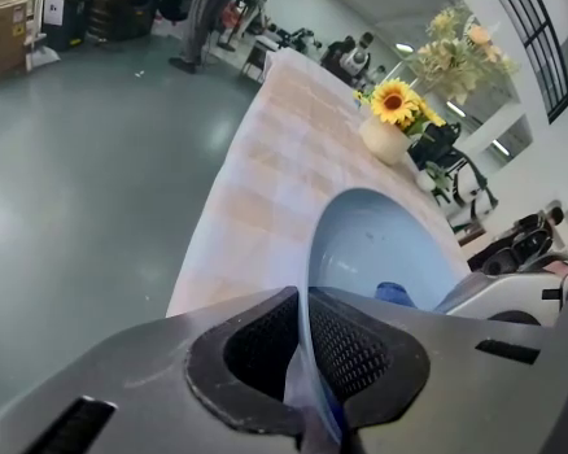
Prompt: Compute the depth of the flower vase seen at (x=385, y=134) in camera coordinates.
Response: 0.348 metres

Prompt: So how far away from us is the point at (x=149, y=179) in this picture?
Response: 0.879 metres

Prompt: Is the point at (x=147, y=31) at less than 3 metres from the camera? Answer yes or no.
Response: Yes

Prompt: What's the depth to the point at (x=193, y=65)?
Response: 1.495 metres

